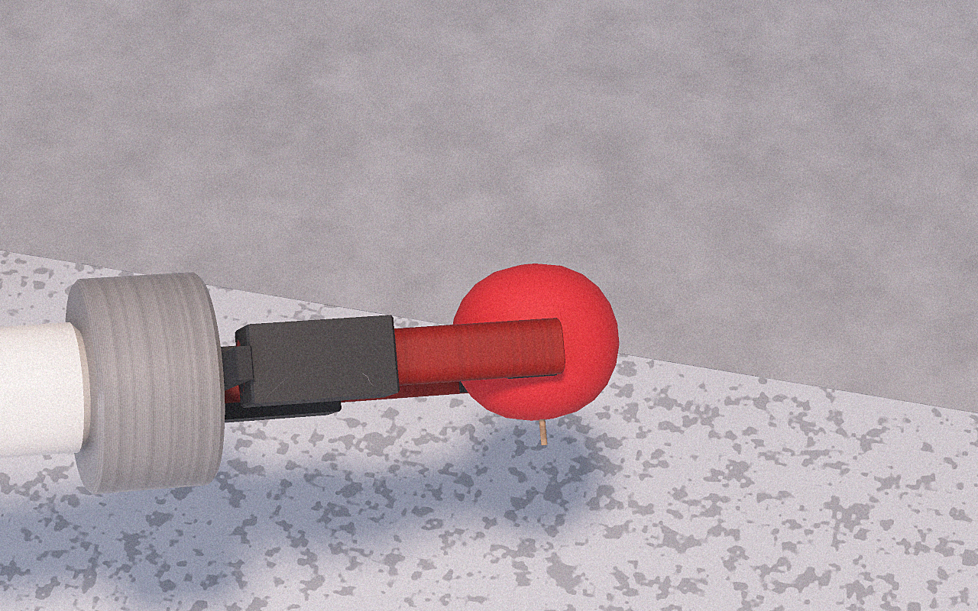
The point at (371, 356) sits 1.069 meters from the camera.
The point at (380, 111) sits 2.499 meters from the camera.
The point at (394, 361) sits 1.071 meters from the camera.
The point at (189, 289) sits 1.085 meters from the camera.
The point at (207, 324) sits 1.074 meters from the camera.
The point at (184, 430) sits 1.070 meters from the camera.
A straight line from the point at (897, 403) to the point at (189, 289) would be 0.484 meters long.
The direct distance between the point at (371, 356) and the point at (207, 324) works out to 0.062 meters.
